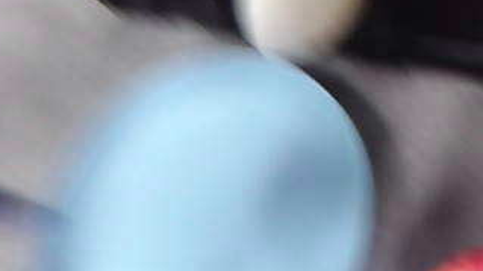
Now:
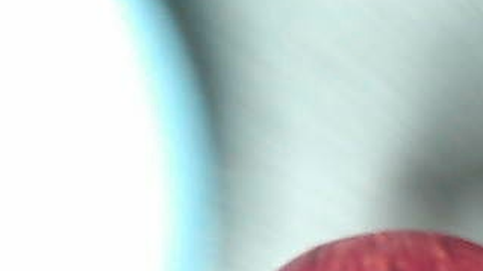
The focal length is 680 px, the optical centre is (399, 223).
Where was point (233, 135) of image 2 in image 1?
[388, 205]
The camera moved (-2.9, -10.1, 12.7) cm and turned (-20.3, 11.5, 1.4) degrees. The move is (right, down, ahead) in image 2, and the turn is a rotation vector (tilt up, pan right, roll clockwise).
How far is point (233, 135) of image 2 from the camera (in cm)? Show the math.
In image 1: (388, 205)
Lens distortion: small
Without the rotation = (388, 205) rotated by (20.3, -11.5, -1.4) degrees = (238, -52)
Disparity in y = -52 - 135 = -187 px
Pixels from centre = -52 - 223 = -275 px
Depth = (focal length * move down - pixels from centre * move ahead) / disparity = (680 * (-10.1) - (-275) * 12.7) / (-187) = (-6868 - (-3492.5)) / (-187) = -3375.5 / (-187) = 18.1 cm
